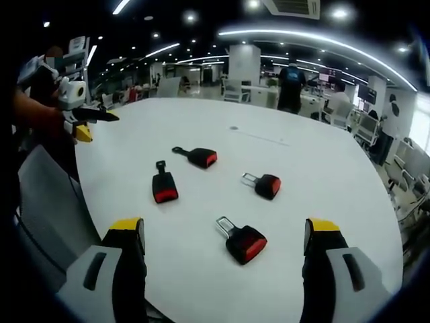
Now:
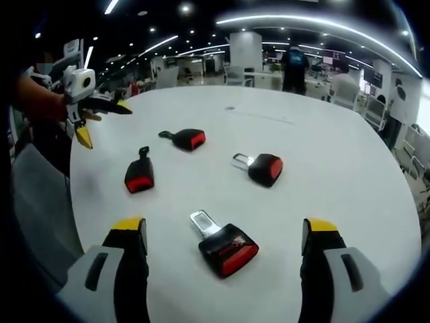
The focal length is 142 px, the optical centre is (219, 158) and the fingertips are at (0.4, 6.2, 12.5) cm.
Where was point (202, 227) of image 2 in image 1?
[225, 229]
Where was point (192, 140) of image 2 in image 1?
[207, 159]
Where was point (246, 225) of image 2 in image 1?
[257, 227]
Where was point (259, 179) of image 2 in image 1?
[263, 193]
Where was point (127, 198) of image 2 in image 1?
[155, 207]
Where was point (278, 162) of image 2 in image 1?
[277, 181]
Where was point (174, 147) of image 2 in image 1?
[189, 163]
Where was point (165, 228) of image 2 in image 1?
[195, 231]
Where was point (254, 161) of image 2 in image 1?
[260, 180]
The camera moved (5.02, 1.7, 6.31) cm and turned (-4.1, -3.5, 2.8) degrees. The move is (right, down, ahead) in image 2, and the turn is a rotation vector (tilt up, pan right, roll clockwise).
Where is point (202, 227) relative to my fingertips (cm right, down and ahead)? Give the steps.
Same point in image 1: (225, 229)
Lens distortion: small
With the camera's turn undone = (225, 229) rotated by (4.1, 3.5, -2.8) degrees = (237, 216)
Disparity in x = 237 - 202 = 35 px
Pixels from centre = 237 - 219 = 18 px
Depth = (focal length * move right - pixels from centre * move ahead) / disparity = (142 * 5.02 - 18 * 6.31) / 35 = (712.84 - 113.58) / 35 = 599.26 / 35 = 17.1 cm
Right of the camera: about -2.2 cm
Down from the camera: about 9.1 cm
From the fingertips = (right, down, depth) - fingertips = (-2.2, 9.1, 17.1) - (0.4, 6.2, 12.5) = (-2.6, 2.9, 4.6) cm
If I closed now, would that point be between the fingertips? no
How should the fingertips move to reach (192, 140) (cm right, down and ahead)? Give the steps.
Same point in image 1: (207, 159)
Lens distortion: small
With the camera's turn undone = (207, 159) rotated by (4.1, 3.5, -2.8) degrees = (216, 149)
Disparity in x = 216 - 192 = 24 px
Pixels from centre = 216 - 219 = -3 px
Depth = (focal length * move right - pixels from centre * move ahead) / disparity = (142 * 5.02 - (-3) * 6.31) / 24 = (712.84 - (-18.93)) / 24 = 731.77 / 24 = 30.5 cm
Right of the camera = (x - centre x) * depth / focal length = (192 - 219) * 30.5 / 142 = -5.8 cm
Down from the camera = (y - centre y) * depth / focal length = (140 - 158) * 30.5 / 142 = -3.9 cm
From the fingertips = (right, down, depth) - fingertips = (-5.8, -3.9, 30.5) - (0.4, 6.2, 12.5) = (-6.2, -10.1, 18.0) cm
If I closed now, would that point be between the fingertips? no
